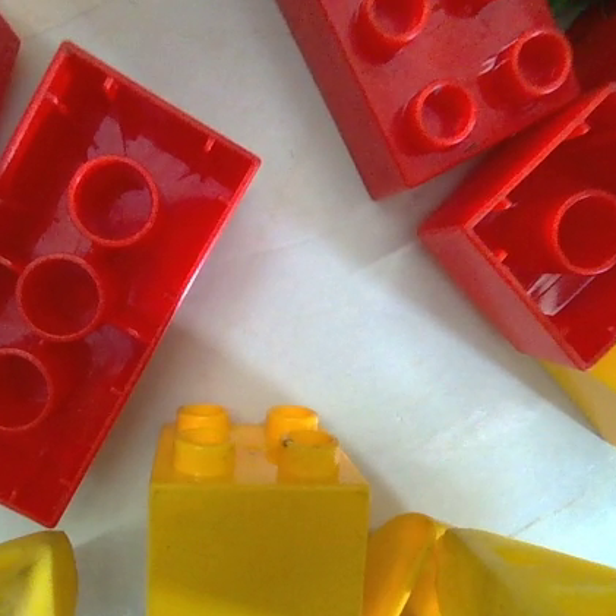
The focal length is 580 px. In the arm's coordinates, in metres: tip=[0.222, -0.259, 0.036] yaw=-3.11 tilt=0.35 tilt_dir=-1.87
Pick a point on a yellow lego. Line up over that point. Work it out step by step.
Yellow lego: pixel (256, 506)
Spot straight below the gripper: (256, 560)
Offset right in the picture ≈ -0.001 m
Offset up in the picture ≈ 0.014 m
Picture right, in the arm's axes = (cos(yaw), sin(yaw)) = (cos(-3.11), sin(-3.11)) = (-1.000, -0.032)
Picture up, in the arm's axes = (-sin(yaw), cos(yaw)) = (0.032, -1.000)
Move = offset right × picture right + offset up × picture up = -0.001 × (-1.000, -0.032) + 0.014 × (0.032, -1.000) = (0.001, -0.014) m
Goal = tip + move = (0.222, -0.259) + (0.001, -0.014) = (0.223, -0.273) m
Distance to move = √(0.001² + (-0.014)²) = 0.014 m
Lined up to begin with (within 0.02 m)? 0.014 < 0.02, so yes
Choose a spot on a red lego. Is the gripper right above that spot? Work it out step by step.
Red lego: pixel (114, 192)
Spot straight below the gripper: (256, 560)
Offset right in the picture ≈ -0.020 m
Offset up in the picture ≈ 0.060 m
Picture right, in the arm's axes = (cos(yaw), sin(yaw)) = (cos(-3.11), sin(-3.11)) = (-1.000, -0.032)
Picture up, in the arm's axes = (-sin(yaw), cos(yaw)) = (0.032, -1.000)
Move = offset right × picture right + offset up × picture up = -0.020 × (-1.000, -0.032) + 0.060 × (0.032, -1.000) = (0.022, -0.059) m
Goal = tip + move = (0.222, -0.259) + (0.022, -0.059) = (0.244, -0.318) m
Distance to move = √(0.022² + (-0.059)²) = 0.063 m
Lined up (within 0.02 m)? 0.063 ≥ 0.02, so no
